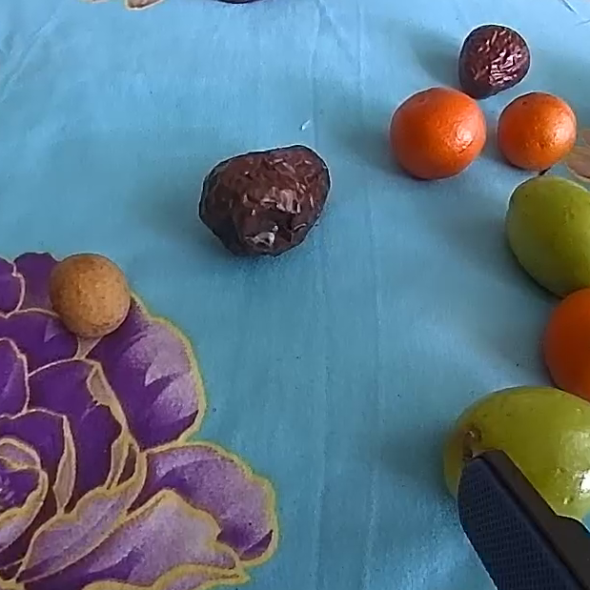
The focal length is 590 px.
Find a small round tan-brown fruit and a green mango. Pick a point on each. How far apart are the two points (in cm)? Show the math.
Small round tan-brown fruit: pixel (87, 284), depth ~ 17.4 cm
Green mango: pixel (563, 233), depth ~ 16.9 cm
Gap across the image ~ 15.5 cm
Depth gap = 17.4 - 16.9 = 0.5 cm
Distance = sqrt(gap across the image**2 + depth gap**2) = sqrt(15.5**2 + 0.5**2) = 15.5 cm
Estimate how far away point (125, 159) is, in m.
0.235
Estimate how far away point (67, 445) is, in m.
0.158
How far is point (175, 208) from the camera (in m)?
0.215
